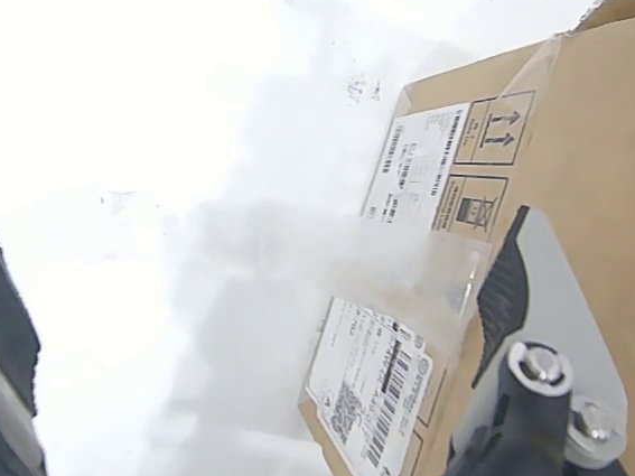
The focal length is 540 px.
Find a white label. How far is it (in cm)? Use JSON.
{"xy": [369, 372], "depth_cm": 28.4}
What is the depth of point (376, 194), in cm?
35.7
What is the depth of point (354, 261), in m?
0.369
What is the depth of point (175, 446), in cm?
36.3
